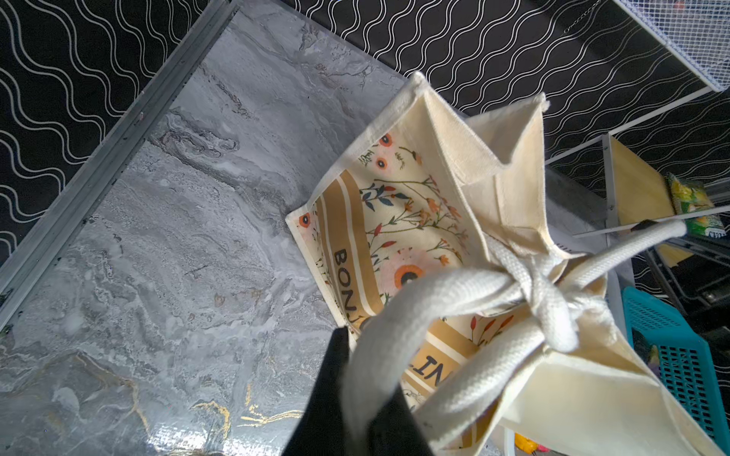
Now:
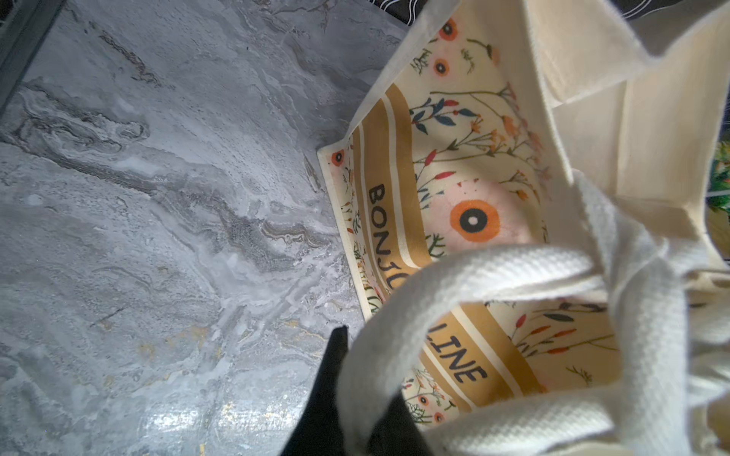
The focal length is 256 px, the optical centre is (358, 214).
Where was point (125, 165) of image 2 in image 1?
[221, 166]
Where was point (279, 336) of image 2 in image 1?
[314, 308]
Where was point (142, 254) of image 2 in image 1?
[224, 228]
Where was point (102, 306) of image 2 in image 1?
[194, 261]
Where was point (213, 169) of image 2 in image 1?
[278, 176]
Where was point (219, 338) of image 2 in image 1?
[270, 301]
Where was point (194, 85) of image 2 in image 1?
[271, 118]
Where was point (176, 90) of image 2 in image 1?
[259, 121]
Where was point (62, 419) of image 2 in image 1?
[157, 339]
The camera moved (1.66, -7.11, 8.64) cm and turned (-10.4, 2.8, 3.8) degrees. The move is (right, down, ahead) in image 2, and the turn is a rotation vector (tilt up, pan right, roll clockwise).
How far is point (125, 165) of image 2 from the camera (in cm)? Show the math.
Match in image 1: (221, 166)
Lens distortion: small
Without the rotation = (221, 166) rotated by (10.4, -2.8, -3.8) degrees = (192, 124)
Shift in x = 192 - 125 = 67 px
Pixels from centre = 192 - 358 = -166 px
Depth = (focal length × move right - pixels from centre × move ahead) / shift = (256 × 1.66 - (-166) × 8.64) / 67 = (424.96 - (-1434.24)) / 67 = 1859.2 / 67 = 27.7 cm
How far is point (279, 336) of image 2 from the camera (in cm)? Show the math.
Match in image 1: (314, 308)
Lens distortion: small
Without the rotation = (314, 308) rotated by (10.4, -2.8, -3.8) degrees = (308, 262)
Shift in y = 262 - 336 = -74 px
Pixels from centre = 262 - 214 = 48 px
Depth = (focal length × move down - pixels from centre × move ahead) / shift = (256 × (-7.11) - 48 × 8.64) / (-74) = (-1820.16 - 414.72) / (-74) = -2234.88 / (-74) = 30.2 cm
